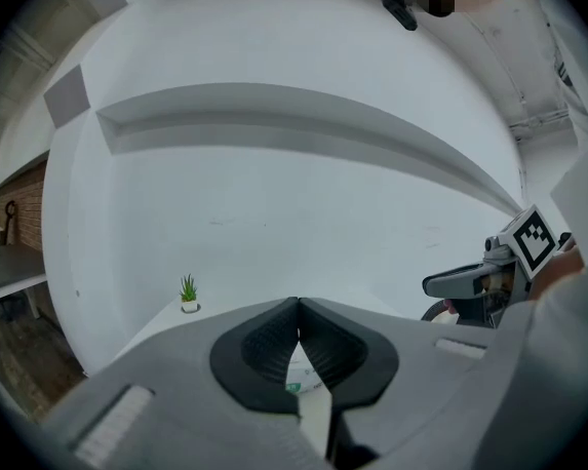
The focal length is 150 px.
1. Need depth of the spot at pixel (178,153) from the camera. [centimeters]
48
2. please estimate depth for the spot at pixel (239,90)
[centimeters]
37
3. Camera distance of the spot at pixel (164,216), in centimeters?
50
